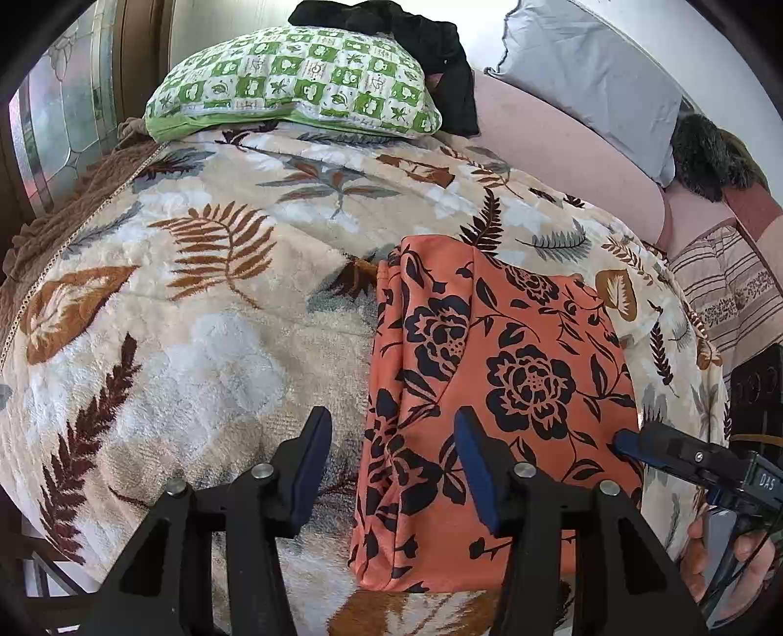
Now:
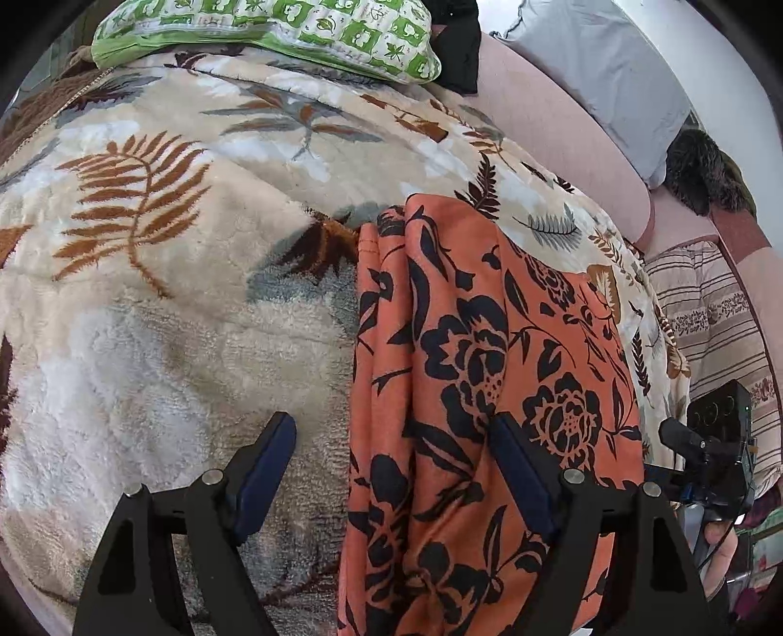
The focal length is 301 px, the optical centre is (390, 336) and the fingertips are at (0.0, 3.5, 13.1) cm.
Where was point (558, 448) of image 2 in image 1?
[523, 398]
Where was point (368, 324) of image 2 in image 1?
[381, 321]
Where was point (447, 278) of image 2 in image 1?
[423, 286]
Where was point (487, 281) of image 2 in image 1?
[457, 285]
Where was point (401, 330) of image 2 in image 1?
[396, 320]
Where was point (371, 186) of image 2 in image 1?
[390, 232]
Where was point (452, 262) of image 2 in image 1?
[432, 277]
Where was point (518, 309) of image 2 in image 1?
[486, 303]
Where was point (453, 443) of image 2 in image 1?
[421, 380]
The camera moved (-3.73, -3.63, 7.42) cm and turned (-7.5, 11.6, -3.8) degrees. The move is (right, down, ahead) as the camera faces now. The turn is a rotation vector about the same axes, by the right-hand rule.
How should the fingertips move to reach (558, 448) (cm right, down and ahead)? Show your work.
Match in image 1: (523, 398)
Lens distortion: too large to triangulate
Estimated depth ≈ 12.5 cm
Right of the camera ≈ 8.3 cm
Down from the camera ≈ 5.6 cm
From the fingertips = (right, down, depth) - fingertips = (8.3, 5.6, 12.5) - (0.0, 3.5, 13.1) = (8.3, 2.1, -0.6) cm
Between the fingers? no
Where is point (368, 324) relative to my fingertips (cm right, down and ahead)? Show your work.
Match in image 1: (381, 321)
Lens distortion: small
Corrected for the turn = (381, 321) rotated by (7.5, -11.6, 3.8) degrees = (321, 277)
Disparity in x = 321 - 368 = -47 px
Pixels from centre = 321 - 390 = -69 px
Depth = (focal length * move right - pixels from centre * move ahead) / disparity = (301 * (-3.73) - (-69) * 7.42) / (-47) = (-1122.73 - (-511.98)) / (-47) = -610.75 / (-47) = 13.0 cm
Right of the camera = (x - centre x) * depth / focal length = (368 - 390) * 13.0 / 301 = -1.0 cm
Down from the camera = (y - centre y) * depth / focal length = (324 - 336) * 13.0 / 301 = -0.5 cm
From the fingertips = (right, down, depth) - fingertips = (-1.0, -0.5, 13.0) - (0.0, 3.5, 13.1) = (-1.0, -4.0, -0.1) cm
Between the fingers? no
